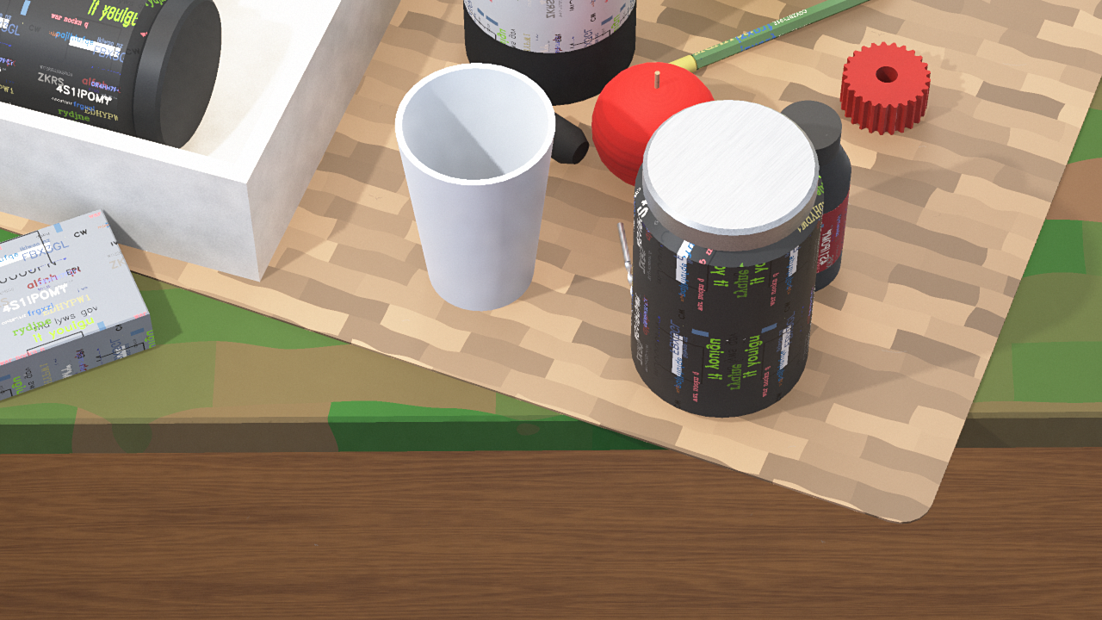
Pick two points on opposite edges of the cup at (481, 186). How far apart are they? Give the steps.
Physical span ~ 6.6 cm
Edge pixels: (405, 176), (544, 196)
Span in the image = sqrt((544 - 405)**2 + (196 - 176)**2) = 140 px
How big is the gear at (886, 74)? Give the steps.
Physical span ~ 4.6 cm
Edge pixels: (878, 131), (891, 44)
Span in the image = sqrt((891 - 878)**2 + (131 - 44)**2) = 88 px
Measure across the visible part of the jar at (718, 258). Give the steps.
Physical span ~ 8.2 cm
Edge pixels: (633, 256), (817, 261)
Span in the image = sqrt((817 - 633)**2 + (261 - 256)**2) = 184 px
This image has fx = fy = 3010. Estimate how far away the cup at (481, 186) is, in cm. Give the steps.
Distance from the camera = focal length * physical span / span in the image = 3010 * 6.6 / 140 = 141.9 cm
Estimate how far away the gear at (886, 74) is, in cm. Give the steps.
Distance from the camera = focal length * physical span / span in the image = 3010 * 4.6 / 88 = 157.3 cm
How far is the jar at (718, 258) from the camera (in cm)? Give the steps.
Distance from the camera = focal length * physical span / span in the image = 3010 * 8.2 / 184 = 134.1 cm
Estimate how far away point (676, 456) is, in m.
2.225
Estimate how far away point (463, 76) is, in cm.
139.6
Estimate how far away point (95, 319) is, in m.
1.408
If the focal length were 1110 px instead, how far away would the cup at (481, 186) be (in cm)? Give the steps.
Distance from the camera = focal length * physical span / span in the image = 1110 * 6.6 / 140 = 52.3 cm
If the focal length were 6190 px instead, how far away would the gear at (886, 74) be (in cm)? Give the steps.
Distance from the camera = focal length * physical span / span in the image = 6190 * 4.6 / 88 = 323.6 cm
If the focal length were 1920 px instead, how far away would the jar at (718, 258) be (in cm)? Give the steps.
Distance from the camera = focal length * physical span / span in the image = 1920 * 8.2 / 184 = 85.6 cm
